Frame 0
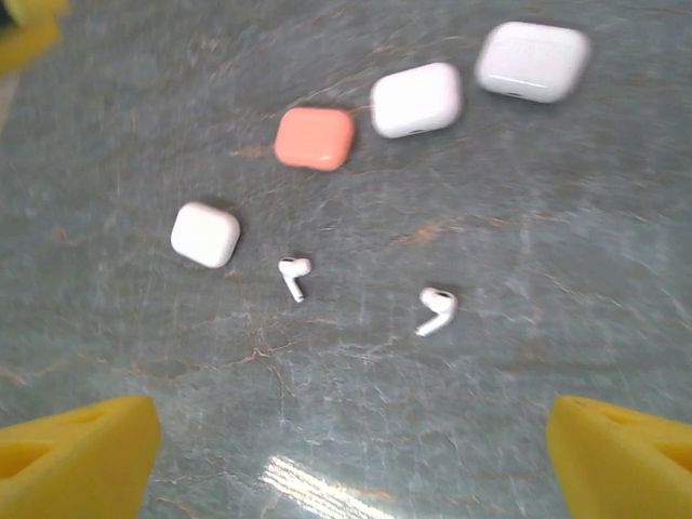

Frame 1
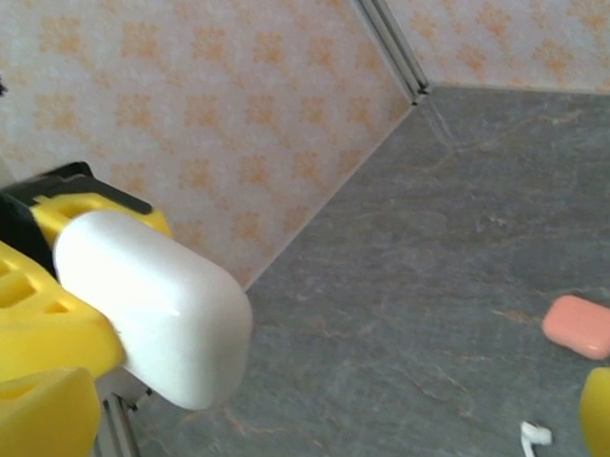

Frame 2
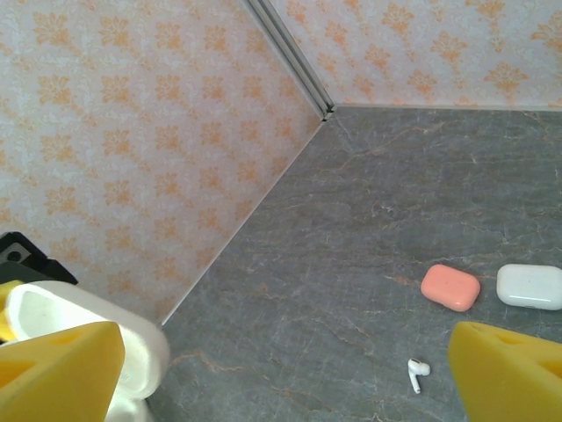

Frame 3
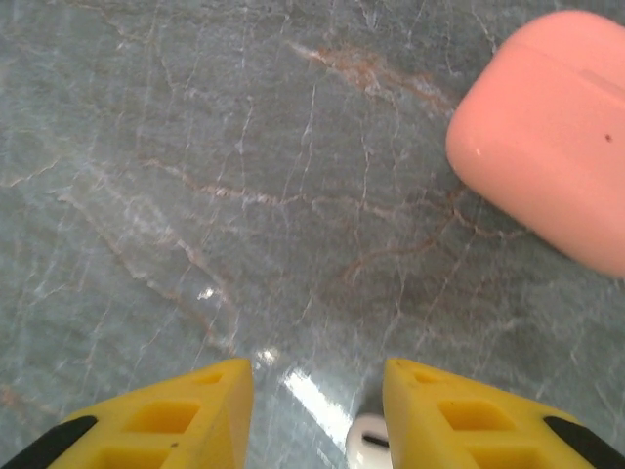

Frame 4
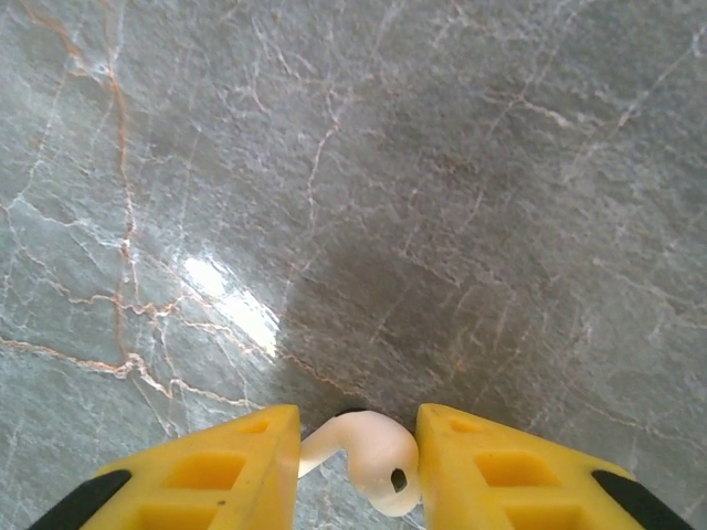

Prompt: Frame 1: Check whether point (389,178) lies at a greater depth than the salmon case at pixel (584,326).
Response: Yes.

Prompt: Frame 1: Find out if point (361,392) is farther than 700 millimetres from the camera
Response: No.

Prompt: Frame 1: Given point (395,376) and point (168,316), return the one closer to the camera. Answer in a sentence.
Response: Point (168,316) is closer.

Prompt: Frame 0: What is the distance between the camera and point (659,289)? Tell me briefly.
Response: Around 225 millimetres.

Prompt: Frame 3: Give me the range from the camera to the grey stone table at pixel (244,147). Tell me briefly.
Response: 129 millimetres.

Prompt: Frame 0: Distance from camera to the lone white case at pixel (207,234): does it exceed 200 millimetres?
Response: Yes.

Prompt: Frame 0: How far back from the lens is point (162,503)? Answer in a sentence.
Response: That's 325 millimetres.

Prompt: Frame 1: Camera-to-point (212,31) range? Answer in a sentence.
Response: Point (212,31) sits about 700 millimetres away.

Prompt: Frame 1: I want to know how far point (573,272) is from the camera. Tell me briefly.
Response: Roughly 442 millimetres from the viewpoint.

